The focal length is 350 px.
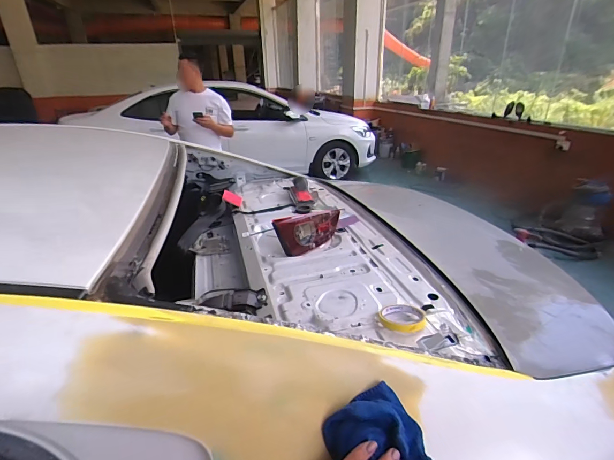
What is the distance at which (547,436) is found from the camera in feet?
2.27

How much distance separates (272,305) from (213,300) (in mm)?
137

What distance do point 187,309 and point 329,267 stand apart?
48.8cm

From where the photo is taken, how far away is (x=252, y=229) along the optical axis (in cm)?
110.3

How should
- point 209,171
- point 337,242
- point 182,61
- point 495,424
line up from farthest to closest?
1. point 182,61
2. point 209,171
3. point 337,242
4. point 495,424

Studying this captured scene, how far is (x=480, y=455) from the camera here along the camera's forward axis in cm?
82.1

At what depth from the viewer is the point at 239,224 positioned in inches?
45.38

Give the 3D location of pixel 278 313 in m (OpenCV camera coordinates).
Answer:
(-0.059, 0.175, 0.725)

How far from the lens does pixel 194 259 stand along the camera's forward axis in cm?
116.8

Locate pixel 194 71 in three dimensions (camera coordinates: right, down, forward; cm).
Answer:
(-84.7, -118.9, 260.7)

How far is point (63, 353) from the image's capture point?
13.99 inches

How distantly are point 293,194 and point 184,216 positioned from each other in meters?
0.41

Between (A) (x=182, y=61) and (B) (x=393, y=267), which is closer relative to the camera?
(B) (x=393, y=267)

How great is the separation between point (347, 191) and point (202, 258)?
59.4 centimetres

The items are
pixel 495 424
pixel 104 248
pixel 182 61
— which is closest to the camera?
pixel 104 248

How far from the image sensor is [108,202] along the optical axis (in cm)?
58.8

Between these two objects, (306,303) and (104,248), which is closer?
(104,248)

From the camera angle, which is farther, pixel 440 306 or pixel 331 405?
pixel 440 306

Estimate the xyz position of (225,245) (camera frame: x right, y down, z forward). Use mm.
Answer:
(-289, 56, 1234)

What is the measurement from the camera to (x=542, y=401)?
65.6cm

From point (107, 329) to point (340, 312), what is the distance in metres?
0.45

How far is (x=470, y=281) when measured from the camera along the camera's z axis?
81.8cm

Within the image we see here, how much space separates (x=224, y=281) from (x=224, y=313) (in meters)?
0.61
